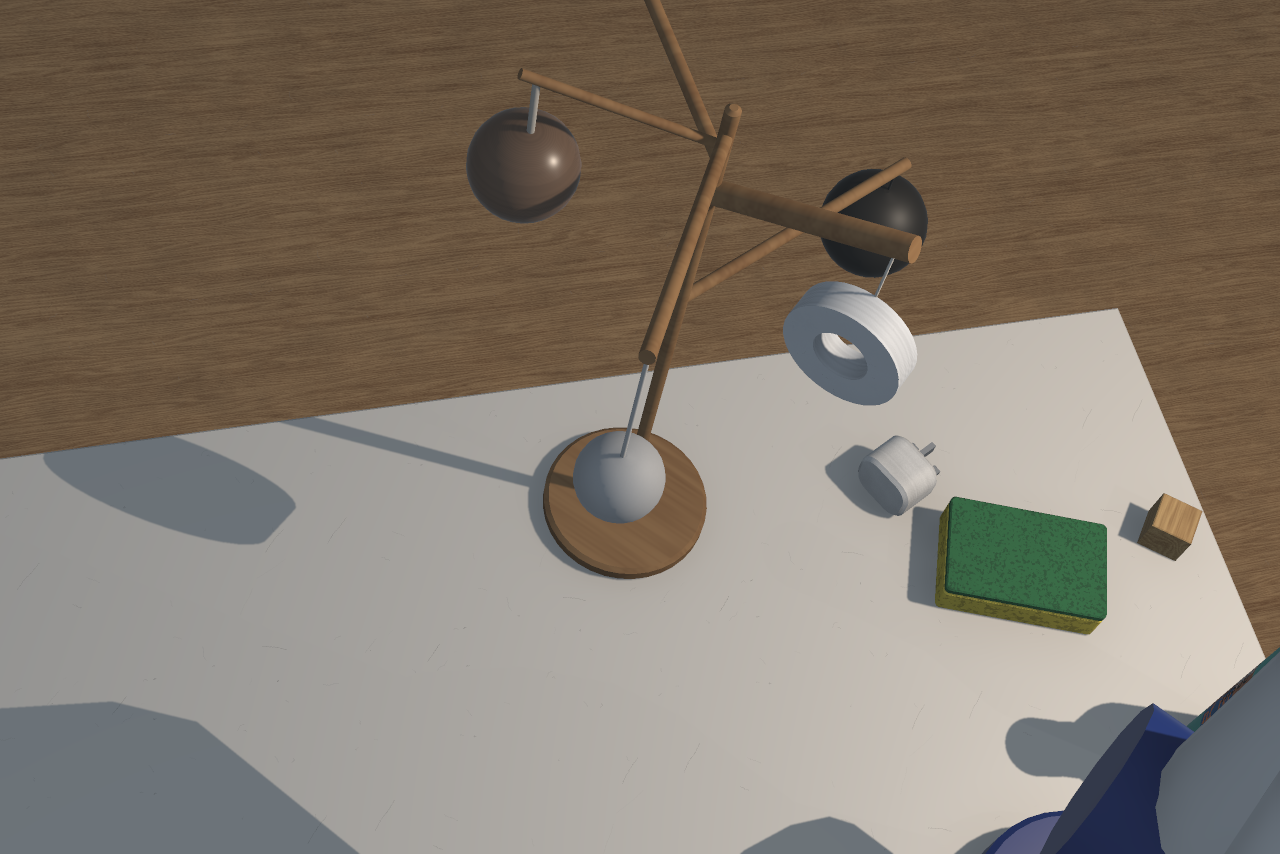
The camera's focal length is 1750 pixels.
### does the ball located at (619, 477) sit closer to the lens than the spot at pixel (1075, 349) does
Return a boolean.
true

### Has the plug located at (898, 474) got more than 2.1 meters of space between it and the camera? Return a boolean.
false

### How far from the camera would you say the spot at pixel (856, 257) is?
1.06 meters

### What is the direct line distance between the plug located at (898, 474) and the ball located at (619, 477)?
0.44 meters

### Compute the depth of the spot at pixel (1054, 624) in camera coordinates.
1.18 meters

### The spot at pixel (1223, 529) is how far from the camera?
2.30 meters

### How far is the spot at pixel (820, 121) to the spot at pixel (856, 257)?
1.53 meters

